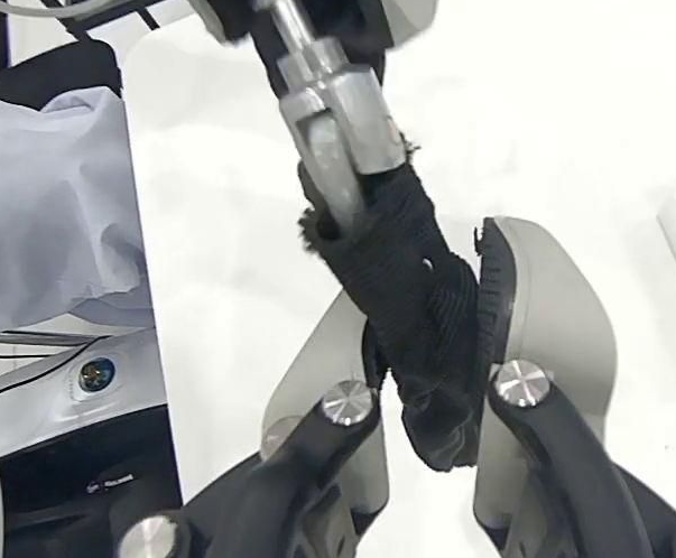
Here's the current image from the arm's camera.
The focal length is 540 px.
The distance between the lens and the spot at pixel (187, 335) is 479mm.
From the viewpoint of this photo, the spot at pixel (297, 21) is 87mm away.
The spot at pixel (596, 163) sits 420mm from the camera.
By my estimate, the spot at pixel (573, 364) is 94mm from the camera.
Compared with the spot at pixel (628, 387), the spot at pixel (100, 403) is farther from the lens by 435mm.
The distance of the spot at pixel (187, 335) from the spot at pixel (100, 403) is about 380mm.
From where the picture was taken, the spot at pixel (144, 187) is about 556mm away.
